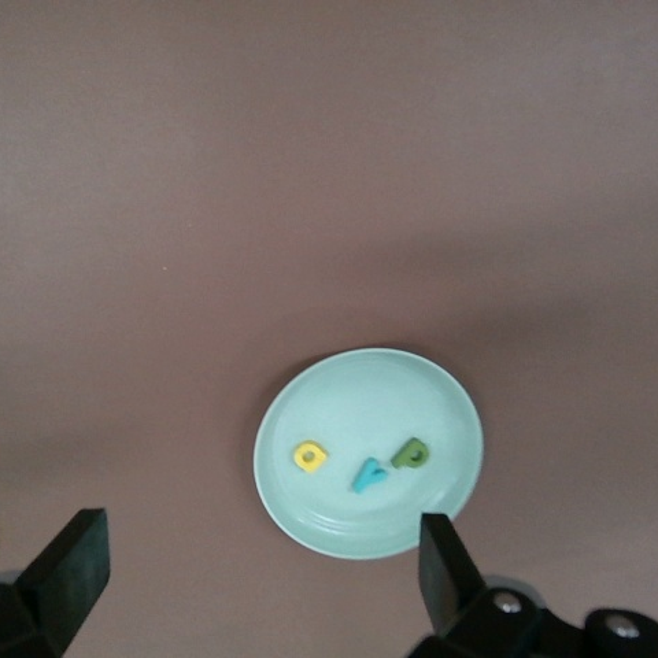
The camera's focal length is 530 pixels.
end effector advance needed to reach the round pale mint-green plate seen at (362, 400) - 12in
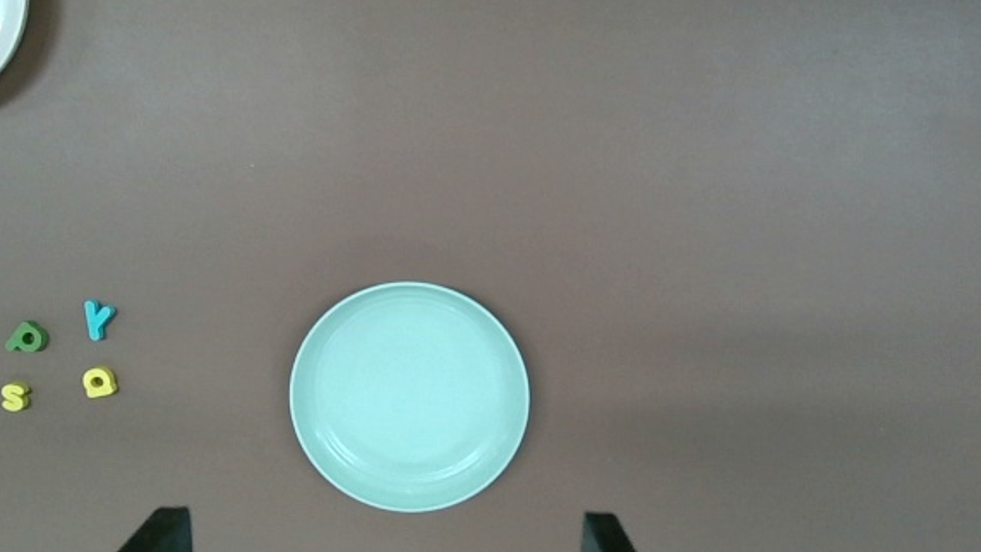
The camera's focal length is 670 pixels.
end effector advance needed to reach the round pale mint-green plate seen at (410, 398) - 16in
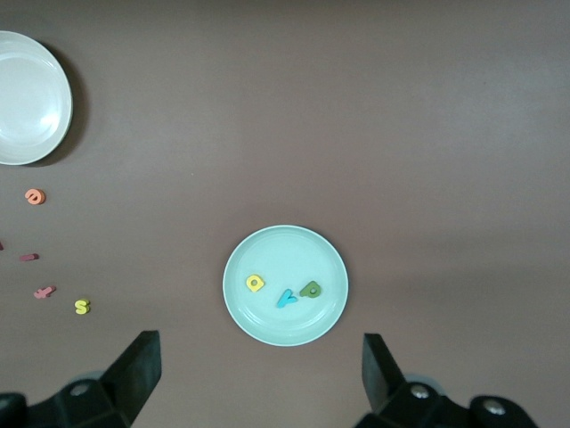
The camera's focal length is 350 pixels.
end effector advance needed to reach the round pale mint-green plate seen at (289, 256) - 15in
